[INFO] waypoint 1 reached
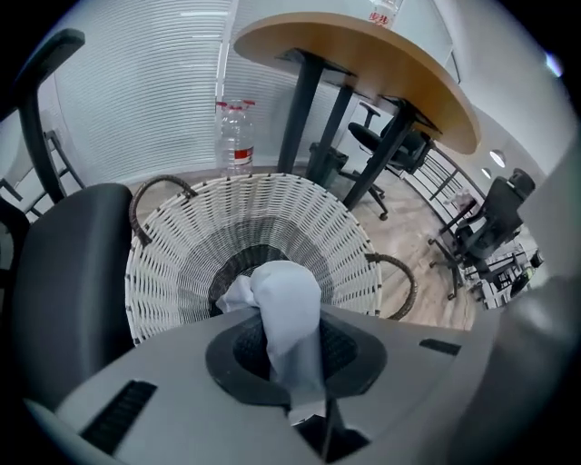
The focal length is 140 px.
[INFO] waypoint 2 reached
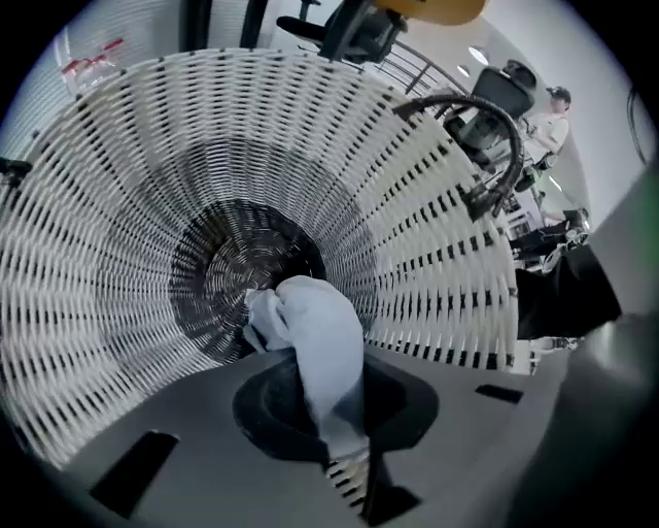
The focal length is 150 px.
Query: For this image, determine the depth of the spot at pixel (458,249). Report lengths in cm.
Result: 10.0
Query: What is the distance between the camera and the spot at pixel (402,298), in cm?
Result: 14.6
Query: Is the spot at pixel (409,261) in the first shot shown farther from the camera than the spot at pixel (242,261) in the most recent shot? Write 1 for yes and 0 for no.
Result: 1
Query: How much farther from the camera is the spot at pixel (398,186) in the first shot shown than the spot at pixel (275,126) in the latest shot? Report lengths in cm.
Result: 171.5
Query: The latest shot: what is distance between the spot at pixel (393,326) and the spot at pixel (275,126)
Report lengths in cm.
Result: 30.5
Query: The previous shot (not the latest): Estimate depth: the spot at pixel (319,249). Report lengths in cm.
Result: 36.5
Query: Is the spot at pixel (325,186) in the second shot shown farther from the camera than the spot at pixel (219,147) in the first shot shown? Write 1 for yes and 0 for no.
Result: 0
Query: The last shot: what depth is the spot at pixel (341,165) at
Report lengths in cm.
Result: 19.0
